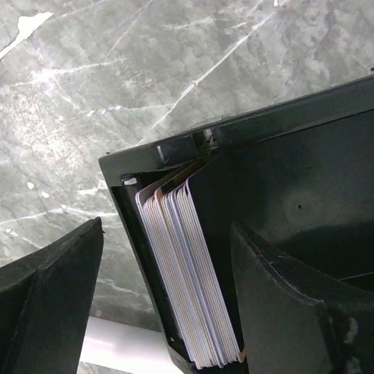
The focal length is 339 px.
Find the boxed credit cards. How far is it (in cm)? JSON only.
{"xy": [184, 273], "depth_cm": 14.5}
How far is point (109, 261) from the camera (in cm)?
21.1
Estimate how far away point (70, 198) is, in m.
0.205
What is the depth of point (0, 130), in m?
0.201
